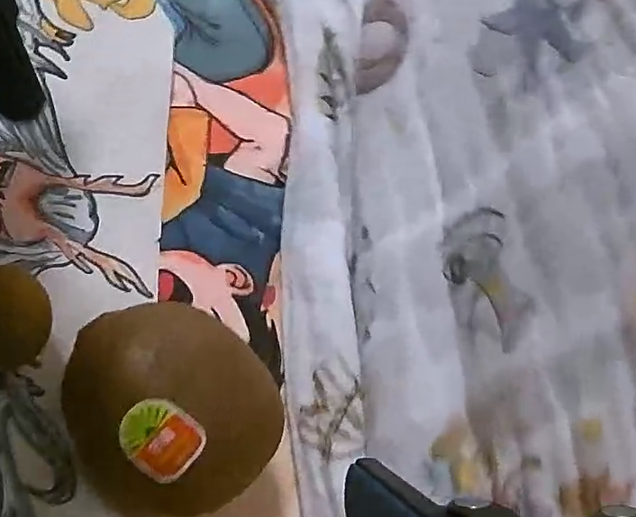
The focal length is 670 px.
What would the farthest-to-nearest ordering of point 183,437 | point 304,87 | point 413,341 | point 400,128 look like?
point 304,87 → point 400,128 → point 413,341 → point 183,437

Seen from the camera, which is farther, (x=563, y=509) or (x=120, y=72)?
(x=120, y=72)

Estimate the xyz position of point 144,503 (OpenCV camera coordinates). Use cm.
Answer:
(-4.5, 6.6, 16.9)

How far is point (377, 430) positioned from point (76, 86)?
16.0cm

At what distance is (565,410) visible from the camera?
0.175 m

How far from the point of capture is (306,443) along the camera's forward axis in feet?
0.729

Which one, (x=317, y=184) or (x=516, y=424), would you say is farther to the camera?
(x=317, y=184)

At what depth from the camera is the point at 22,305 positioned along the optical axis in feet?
0.566

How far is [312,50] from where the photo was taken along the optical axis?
10.61 inches

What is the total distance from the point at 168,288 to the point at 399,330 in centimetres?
7.9

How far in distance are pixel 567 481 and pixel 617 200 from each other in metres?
0.076

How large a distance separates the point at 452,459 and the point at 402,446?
0.060 feet

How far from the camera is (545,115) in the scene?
192 millimetres

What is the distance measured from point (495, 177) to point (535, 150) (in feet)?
0.053

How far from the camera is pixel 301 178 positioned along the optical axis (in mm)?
254

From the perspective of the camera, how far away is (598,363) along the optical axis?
0.555 ft

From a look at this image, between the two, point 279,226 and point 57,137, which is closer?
point 57,137

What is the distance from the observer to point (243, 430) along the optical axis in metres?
0.173

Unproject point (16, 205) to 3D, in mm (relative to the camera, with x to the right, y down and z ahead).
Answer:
(-96, -18, 201)

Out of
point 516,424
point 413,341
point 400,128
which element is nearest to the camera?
point 516,424

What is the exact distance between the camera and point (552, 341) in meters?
0.181

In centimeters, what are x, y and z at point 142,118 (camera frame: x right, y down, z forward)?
(-6.3, -5.2, 23.8)

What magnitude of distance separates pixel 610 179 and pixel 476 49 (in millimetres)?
69
